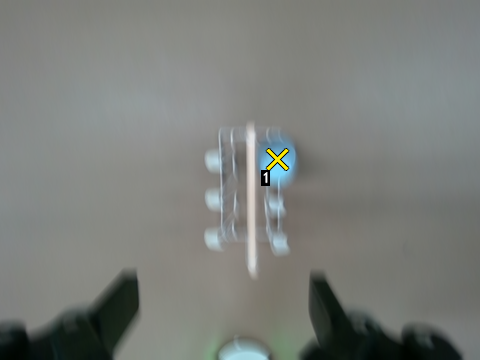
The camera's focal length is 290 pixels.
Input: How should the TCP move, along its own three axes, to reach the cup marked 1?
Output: Right 6.8 centimetres, up 7.3 centimetres, forward 32.3 centimetres.
